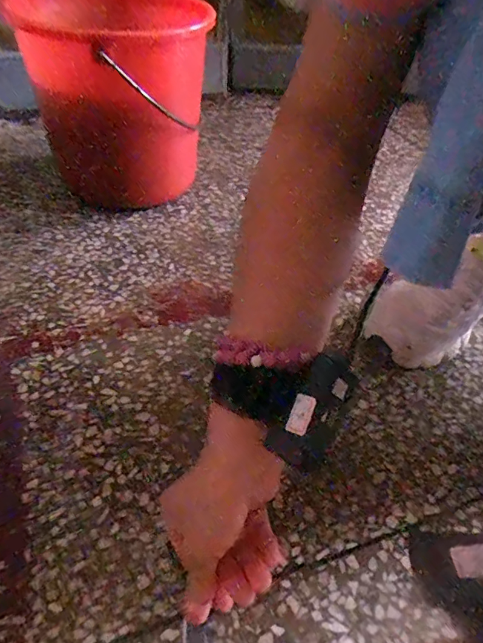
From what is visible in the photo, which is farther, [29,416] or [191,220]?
[191,220]

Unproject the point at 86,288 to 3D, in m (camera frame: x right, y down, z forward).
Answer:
(-0.197, -0.043, 0.588)

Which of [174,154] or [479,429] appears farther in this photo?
[174,154]

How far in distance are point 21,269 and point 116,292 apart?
0.437ft

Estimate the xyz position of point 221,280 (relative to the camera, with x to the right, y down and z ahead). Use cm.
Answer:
(-2.7, -5.6, 61.6)

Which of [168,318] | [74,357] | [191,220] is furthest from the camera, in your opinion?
[191,220]

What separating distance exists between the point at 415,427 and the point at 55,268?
0.482 metres

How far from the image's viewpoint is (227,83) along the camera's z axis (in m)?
1.046

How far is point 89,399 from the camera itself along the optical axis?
472 millimetres

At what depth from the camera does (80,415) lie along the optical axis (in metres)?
0.459

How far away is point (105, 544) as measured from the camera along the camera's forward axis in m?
0.381

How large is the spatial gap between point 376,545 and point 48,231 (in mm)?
575

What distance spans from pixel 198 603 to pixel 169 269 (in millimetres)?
401

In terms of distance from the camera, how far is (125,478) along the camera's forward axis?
1.371 feet

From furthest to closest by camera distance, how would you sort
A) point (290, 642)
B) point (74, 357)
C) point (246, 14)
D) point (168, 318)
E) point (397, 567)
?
point (246, 14) → point (168, 318) → point (74, 357) → point (397, 567) → point (290, 642)

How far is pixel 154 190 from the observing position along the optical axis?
71.4 centimetres

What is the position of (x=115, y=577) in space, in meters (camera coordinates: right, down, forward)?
(-0.098, 0.199, 0.366)

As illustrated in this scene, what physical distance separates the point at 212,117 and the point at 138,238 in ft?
1.690

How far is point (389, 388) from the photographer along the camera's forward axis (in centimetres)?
51.5

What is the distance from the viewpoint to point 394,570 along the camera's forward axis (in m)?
0.382

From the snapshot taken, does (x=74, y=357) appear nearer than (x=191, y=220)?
Yes

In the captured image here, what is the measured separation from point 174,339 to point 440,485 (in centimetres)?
31.3

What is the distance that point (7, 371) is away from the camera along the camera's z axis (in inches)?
19.15
